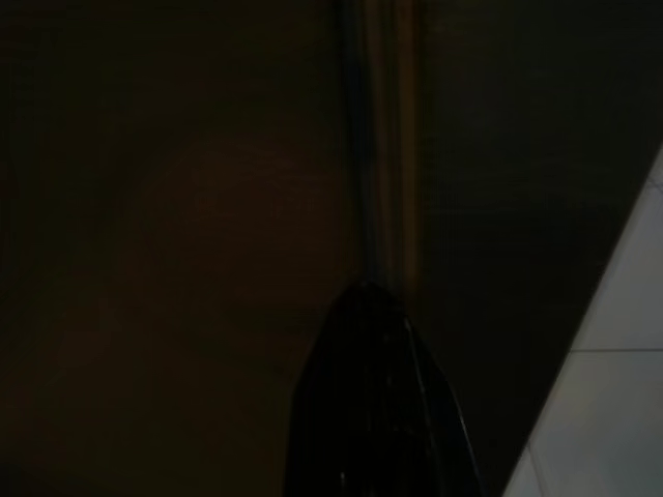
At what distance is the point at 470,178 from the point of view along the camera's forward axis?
0.303ft

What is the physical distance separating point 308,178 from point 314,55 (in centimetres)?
2.6

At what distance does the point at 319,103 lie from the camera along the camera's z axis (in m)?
0.086

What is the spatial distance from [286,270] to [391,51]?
2.25 inches

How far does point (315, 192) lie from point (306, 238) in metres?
0.013

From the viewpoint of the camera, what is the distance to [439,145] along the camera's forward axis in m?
0.089

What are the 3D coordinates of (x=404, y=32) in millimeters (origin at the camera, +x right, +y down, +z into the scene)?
(13, -40, 78)

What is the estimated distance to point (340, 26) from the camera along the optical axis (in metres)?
0.078

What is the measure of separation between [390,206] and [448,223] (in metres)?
0.014

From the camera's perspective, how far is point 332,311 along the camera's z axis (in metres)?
0.092

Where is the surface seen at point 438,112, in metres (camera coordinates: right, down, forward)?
(0.021, -0.027, 0.085)

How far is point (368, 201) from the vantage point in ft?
0.318

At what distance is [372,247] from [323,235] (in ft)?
0.040

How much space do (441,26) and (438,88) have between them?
11 millimetres

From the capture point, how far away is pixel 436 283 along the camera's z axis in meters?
0.105

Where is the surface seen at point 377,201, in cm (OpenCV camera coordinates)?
(1.0, -1.1, 9.6)

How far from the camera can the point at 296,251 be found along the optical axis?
0.348 feet

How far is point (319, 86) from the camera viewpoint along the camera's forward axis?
84 millimetres
